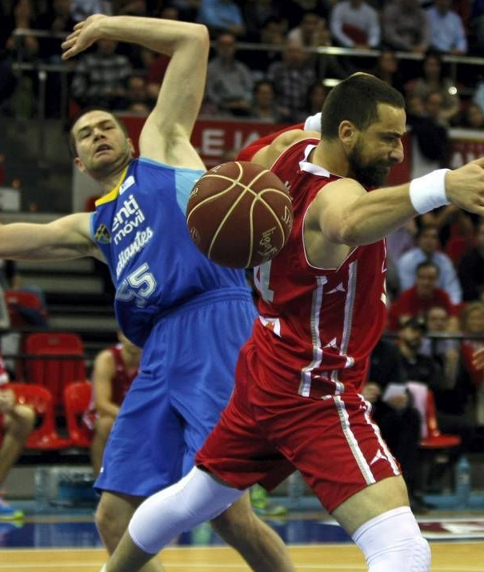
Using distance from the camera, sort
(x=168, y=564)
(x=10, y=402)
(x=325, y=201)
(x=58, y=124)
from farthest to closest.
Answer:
(x=58, y=124) > (x=10, y=402) > (x=168, y=564) > (x=325, y=201)

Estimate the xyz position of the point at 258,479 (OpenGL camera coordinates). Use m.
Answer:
(0.05, -0.62, -4.46)

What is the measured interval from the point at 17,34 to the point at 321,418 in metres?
11.2

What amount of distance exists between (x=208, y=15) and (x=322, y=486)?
1247 centimetres

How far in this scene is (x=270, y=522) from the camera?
999cm

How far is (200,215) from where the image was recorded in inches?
163

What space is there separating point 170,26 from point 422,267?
772 centimetres

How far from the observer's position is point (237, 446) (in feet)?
14.5

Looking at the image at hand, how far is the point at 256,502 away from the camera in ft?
33.9

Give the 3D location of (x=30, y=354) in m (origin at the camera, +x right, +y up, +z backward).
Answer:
(-1.72, -0.55, -11.28)

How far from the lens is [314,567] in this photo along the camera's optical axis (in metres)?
7.77

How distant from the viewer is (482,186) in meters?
3.57

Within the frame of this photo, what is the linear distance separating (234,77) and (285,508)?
606cm

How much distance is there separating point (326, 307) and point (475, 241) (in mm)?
10442

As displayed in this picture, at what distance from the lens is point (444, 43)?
1767 cm

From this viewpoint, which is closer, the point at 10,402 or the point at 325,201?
the point at 325,201

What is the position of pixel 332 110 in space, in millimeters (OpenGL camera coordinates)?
(272, 527, -4179)

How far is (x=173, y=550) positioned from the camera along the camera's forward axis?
8.43 m

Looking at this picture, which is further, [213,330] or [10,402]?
[10,402]

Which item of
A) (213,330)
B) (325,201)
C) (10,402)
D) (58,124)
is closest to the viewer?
(325,201)

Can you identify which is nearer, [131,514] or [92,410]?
[131,514]

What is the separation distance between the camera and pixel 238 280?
17.0ft

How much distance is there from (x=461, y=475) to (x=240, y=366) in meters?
7.09
